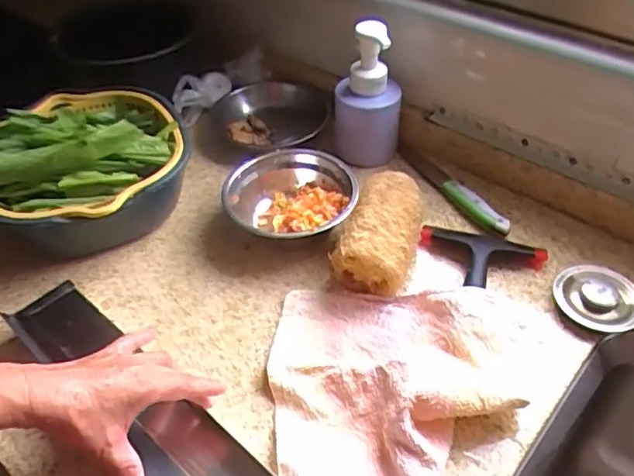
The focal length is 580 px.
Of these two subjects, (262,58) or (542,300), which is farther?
(262,58)

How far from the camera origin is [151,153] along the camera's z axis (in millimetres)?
641

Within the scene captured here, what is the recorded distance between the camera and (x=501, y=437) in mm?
497

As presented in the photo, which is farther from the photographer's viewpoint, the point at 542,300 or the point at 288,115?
the point at 288,115

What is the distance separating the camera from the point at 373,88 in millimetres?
709

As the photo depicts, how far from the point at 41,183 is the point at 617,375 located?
2.069 feet

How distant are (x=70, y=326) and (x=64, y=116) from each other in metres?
0.315

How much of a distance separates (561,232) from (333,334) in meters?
0.294

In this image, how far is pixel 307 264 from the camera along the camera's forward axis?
2.088 feet

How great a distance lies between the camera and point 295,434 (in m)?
0.494

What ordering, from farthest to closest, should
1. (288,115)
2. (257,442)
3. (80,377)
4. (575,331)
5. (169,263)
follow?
(288,115) → (169,263) → (575,331) → (257,442) → (80,377)

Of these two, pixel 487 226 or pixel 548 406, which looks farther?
pixel 487 226

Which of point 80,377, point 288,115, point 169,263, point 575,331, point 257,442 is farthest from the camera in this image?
point 288,115

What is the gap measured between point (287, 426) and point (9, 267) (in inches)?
14.61

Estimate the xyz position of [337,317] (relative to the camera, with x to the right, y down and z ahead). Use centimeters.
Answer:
(2.1, 8.0, 58.3)

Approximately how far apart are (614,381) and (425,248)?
0.769 feet

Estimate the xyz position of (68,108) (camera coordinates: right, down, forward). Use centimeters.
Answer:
(-31.7, -16.6, 74.3)

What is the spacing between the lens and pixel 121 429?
1.399 feet

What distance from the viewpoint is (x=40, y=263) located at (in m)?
0.647

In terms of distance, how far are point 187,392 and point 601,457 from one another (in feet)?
1.634

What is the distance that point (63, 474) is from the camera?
0.482m

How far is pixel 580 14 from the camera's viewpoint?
1.009 metres

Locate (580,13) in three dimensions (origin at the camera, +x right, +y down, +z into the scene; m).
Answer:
(0.457, -0.389, 1.009)
